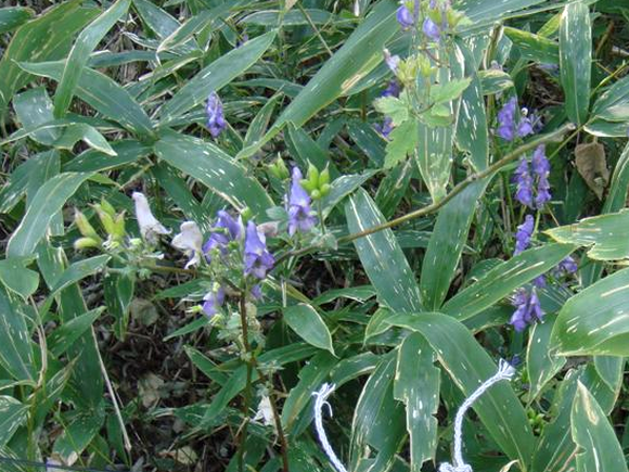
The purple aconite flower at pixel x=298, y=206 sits 0.937 m from the camera.
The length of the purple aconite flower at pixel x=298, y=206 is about 0.040 m.
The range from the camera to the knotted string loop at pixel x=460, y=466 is 0.849 m.
